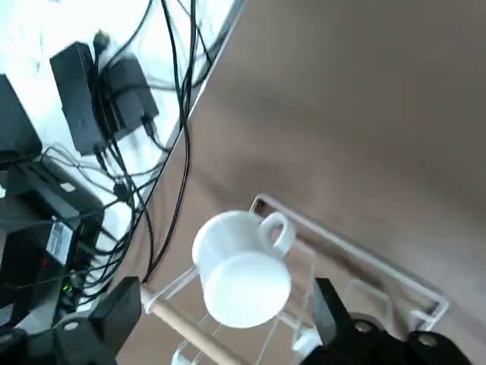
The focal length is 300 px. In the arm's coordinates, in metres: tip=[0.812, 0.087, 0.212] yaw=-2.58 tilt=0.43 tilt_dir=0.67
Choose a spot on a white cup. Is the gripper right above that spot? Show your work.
White cup: pixel (241, 268)
Where the gripper would land: (291, 224)
Gap right in the image ≈ -0.016 m
Gap up in the image ≈ -0.017 m
Image right, in the arm's axes = (cos(yaw), sin(yaw)) = (cos(-2.58), sin(-2.58)) = (-0.846, -0.533)
Image up, in the arm's axes = (-sin(yaw), cos(yaw)) = (0.533, -0.846)
Move = gap right · image right + gap up · image up = -0.016 · (-0.846, -0.533) + (-0.017) · (0.533, -0.846) = (0.004, 0.023) m
New position = tip + move = (0.812, 0.087) + (0.004, 0.023) = (0.816, 0.110) m
Distance to move = √(0.004² + 0.023²) = 0.023 m
Lined up (within 0.02 m)? 0.023 ≥ 0.02, so no
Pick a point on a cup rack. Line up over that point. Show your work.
Cup rack: pixel (342, 259)
Where the gripper would land: (291, 224)
Gap right in the image ≈ 0.032 m
Gap up in the image ≈ -0.069 m
Image right, in the arm's axes = (cos(yaw), sin(yaw)) = (cos(-2.58), sin(-2.58)) = (-0.846, -0.533)
Image up, in the arm's axes = (-sin(yaw), cos(yaw)) = (0.533, -0.846)
Move = gap right · image right + gap up · image up = 0.032 · (-0.846, -0.533) + (-0.069) · (0.533, -0.846) = (-0.064, 0.041) m
New position = tip + move = (0.812, 0.087) + (-0.064, 0.041) = (0.748, 0.128) m
Distance to move = √((-0.064)² + 0.041²) = 0.076 m
Lined up already (within 0.02 m)? 0.076 ≥ 0.02, so no
